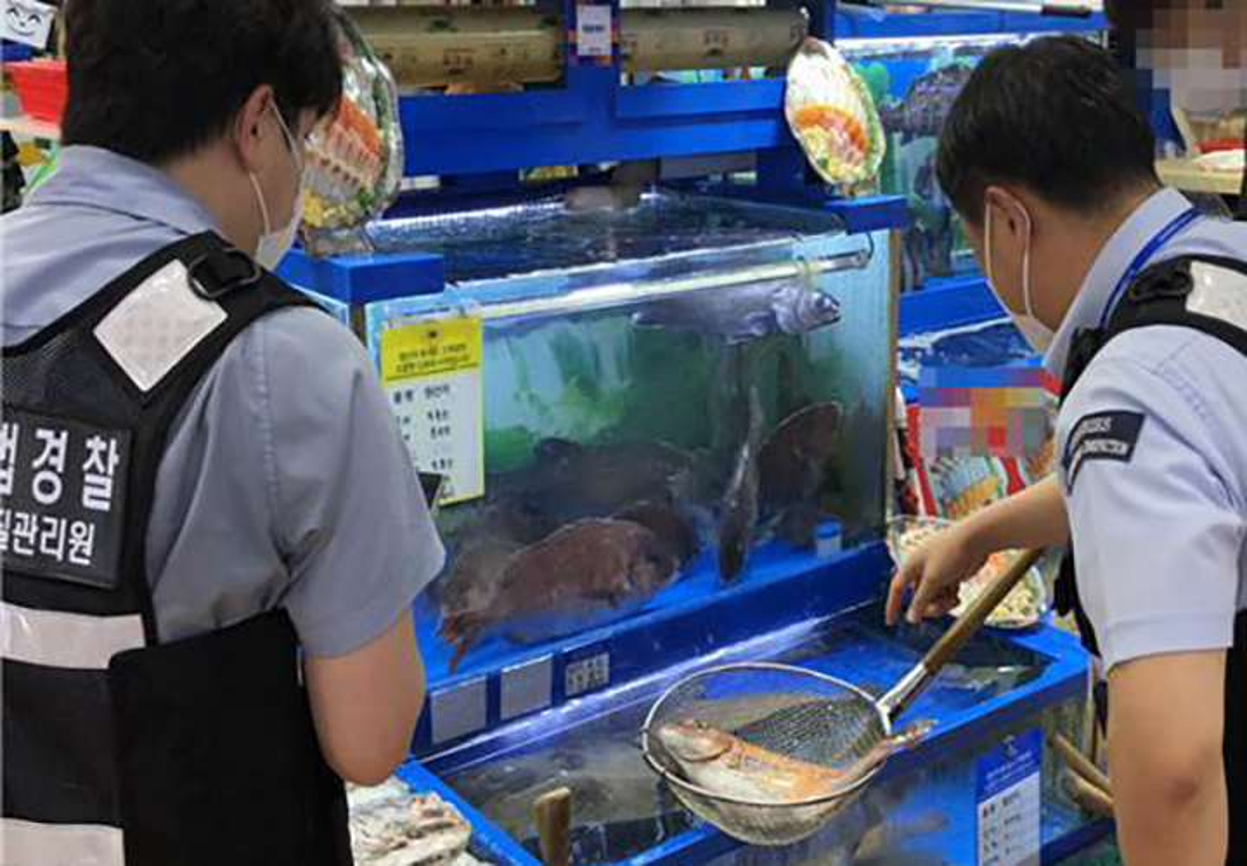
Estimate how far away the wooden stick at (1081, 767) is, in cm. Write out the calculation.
Endpoints: (1052, 738), (1110, 791)
Physical span ≈ 15.5 cm
Apparent span = √((1110 - 1052)² + (791 - 738)²) = 79 px
Focal length ≈ 1300 px
Depth = focal length · physical span / apparent span = 1300 · 15.5 / 79 = 255.1 cm
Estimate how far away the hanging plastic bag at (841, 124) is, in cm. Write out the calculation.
Endpoints: (804, 42), (874, 183)
Physical span ≈ 30.1 cm
Apparent span = √((874 - 804)² + (183 - 42)²) = 157 px
Depth = focal length · physical span / apparent span = 1300 · 30.1 / 157 = 249.2 cm
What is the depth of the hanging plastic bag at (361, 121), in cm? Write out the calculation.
Endpoints: (346, 13), (314, 256)
Physical span ≈ 34.2 cm
Apparent span = √((346 - 314)² + (256 - 13)²) = 245 px
Depth = focal length · physical span / apparent span = 1300 · 34.2 / 245 = 181.5 cm
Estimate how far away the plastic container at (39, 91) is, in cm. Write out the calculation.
Endpoints: (39, 58), (39, 122)
Physical span ≈ 10.1 cm
Apparent span = 122 - 58 = 64 px
Depth = focal length · physical span / apparent span = 1300 · 10.1 / 64 = 205.2 cm
